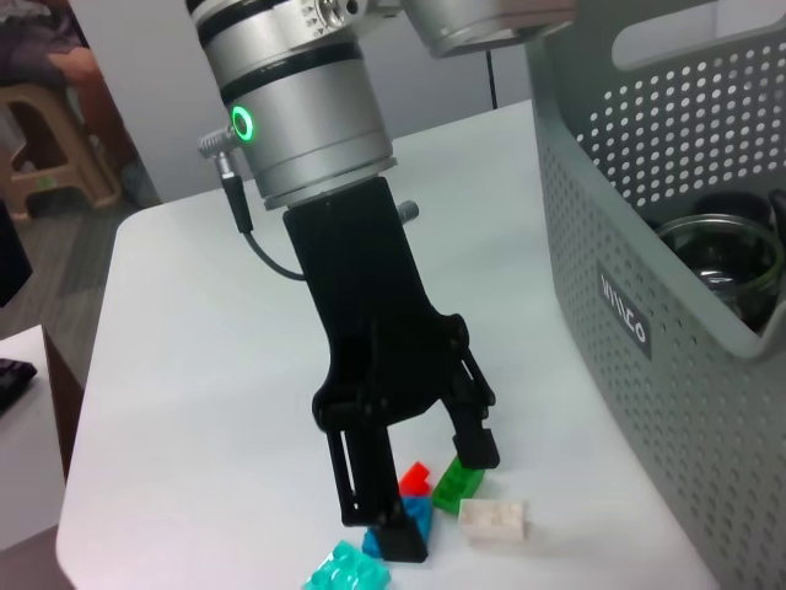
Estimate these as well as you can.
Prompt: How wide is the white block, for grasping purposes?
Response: 20 millimeters.

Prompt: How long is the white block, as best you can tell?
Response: 34 millimeters.

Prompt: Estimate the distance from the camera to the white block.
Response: 366 millimeters.

